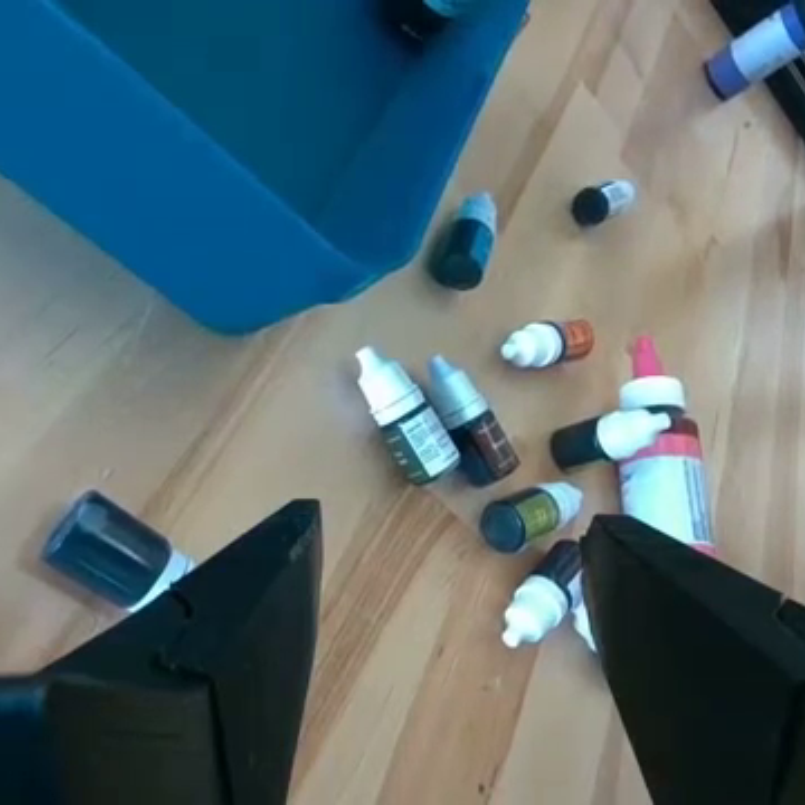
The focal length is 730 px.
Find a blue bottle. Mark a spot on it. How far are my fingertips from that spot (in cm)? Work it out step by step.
Where the fingertips would meet: at (460, 536), depth ≈ 11.0 cm
Blue bottle: at (108, 548), depth ≈ 16.9 cm
Forward = object depth - fingertip depth = 16.9 - 11.0 = 5.9 cm
Right of the fingertips ≈ -7.7 cm
Down from the fingertips ≈ 1.4 cm
Distance = √(forward² + right² + down²) = √(5.9² + (-7.7)² + 1.4²) = 9.8 cm
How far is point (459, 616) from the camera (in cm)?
25.0
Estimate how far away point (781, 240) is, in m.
0.55
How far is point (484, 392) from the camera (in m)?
0.29
